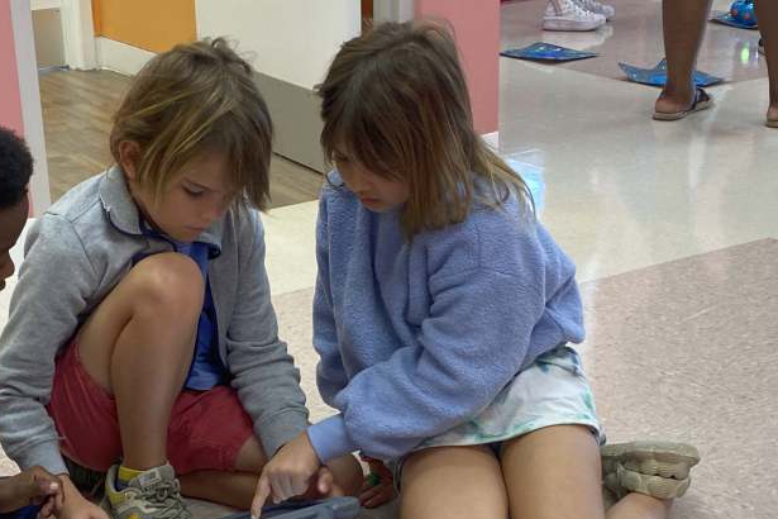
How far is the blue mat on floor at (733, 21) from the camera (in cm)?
411.5
